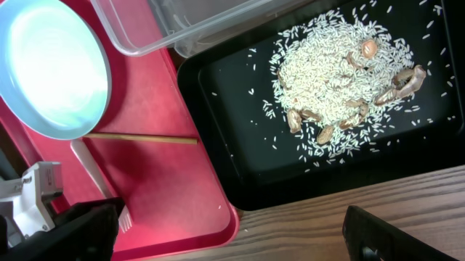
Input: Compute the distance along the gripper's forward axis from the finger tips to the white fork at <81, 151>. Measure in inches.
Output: 8.9 inches
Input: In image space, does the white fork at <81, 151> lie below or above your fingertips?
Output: above
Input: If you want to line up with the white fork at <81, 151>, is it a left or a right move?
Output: left
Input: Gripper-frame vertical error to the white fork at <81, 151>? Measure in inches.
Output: 4.0 inches down
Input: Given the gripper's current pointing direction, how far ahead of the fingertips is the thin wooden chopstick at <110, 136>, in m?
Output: 0.224 meters
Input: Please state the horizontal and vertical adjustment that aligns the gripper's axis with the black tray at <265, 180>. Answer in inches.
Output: 1.7 inches right, 4.4 inches down
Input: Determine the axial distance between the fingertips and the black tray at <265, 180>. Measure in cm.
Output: 17.7 centimeters
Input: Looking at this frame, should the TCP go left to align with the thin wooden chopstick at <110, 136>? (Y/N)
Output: Y
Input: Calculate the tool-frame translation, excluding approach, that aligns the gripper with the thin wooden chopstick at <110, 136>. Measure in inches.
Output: 6.7 inches left, 2.9 inches down
